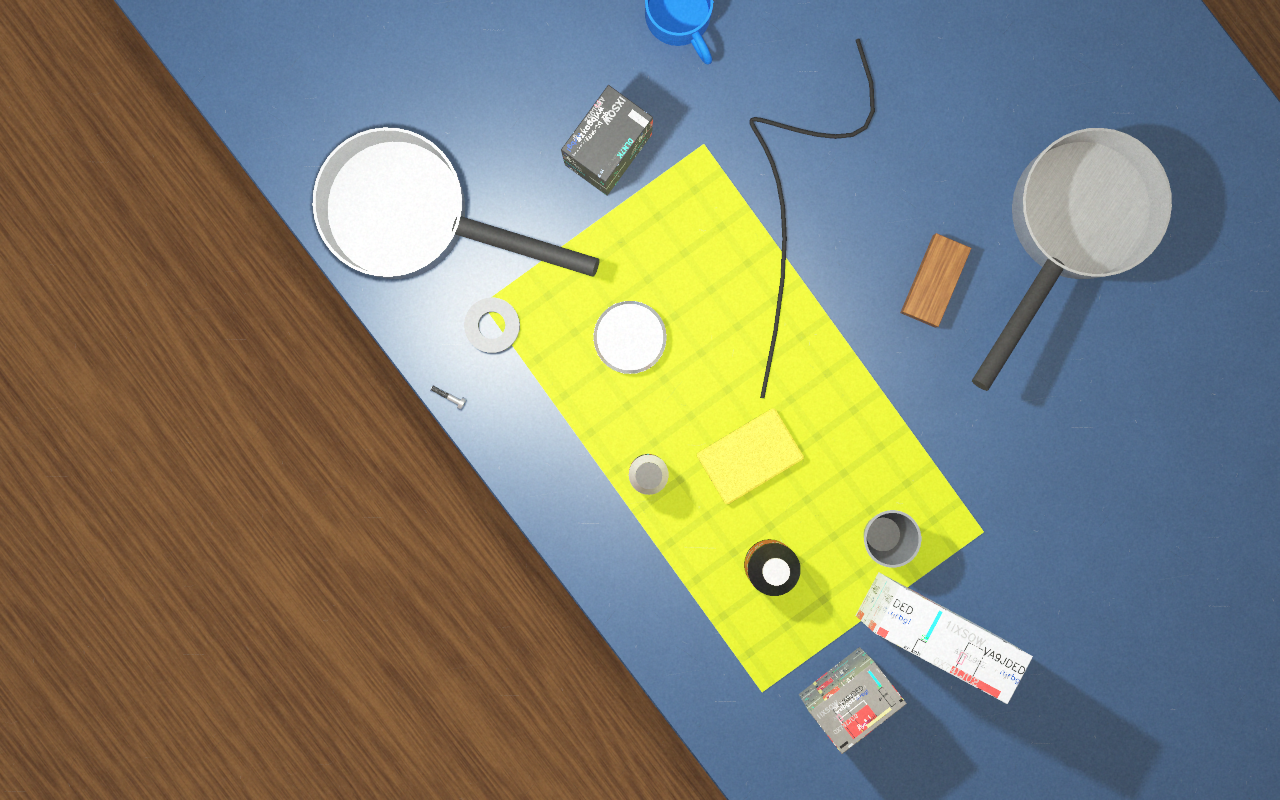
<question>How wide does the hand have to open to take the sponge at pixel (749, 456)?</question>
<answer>Approximately 0.07 metres.</answer>
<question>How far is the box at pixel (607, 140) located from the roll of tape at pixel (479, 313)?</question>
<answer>Around 0.28 metres.</answer>
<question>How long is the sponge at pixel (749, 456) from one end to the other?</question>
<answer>About 0.11 metres.</answer>
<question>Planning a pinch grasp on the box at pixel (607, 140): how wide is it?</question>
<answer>0.07 metres or so.</answer>
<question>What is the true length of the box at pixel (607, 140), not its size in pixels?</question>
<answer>Roughly 0.10 metres.</answer>
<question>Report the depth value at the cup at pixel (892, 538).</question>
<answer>2.79 metres from the camera.</answer>
